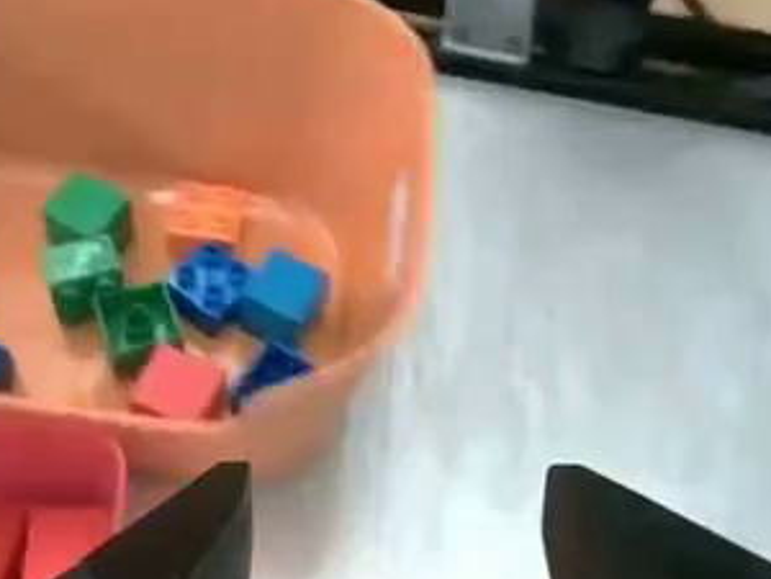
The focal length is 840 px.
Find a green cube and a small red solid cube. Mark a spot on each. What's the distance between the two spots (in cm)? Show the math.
Green cube: pixel (91, 212), depth ≈ 36.5 cm
Small red solid cube: pixel (181, 379), depth ≈ 32.3 cm
Difference across the image ≈ 8.6 cm
Depth difference = 36.5 - 32.3 = 4.2 cm
Total distance = √(difference across the image² + depth difference²) = √(8.6² + 4.2²) = 9.6 cm
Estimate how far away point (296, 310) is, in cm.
35.7
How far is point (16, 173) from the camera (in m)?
0.408
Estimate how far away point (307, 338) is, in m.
0.375
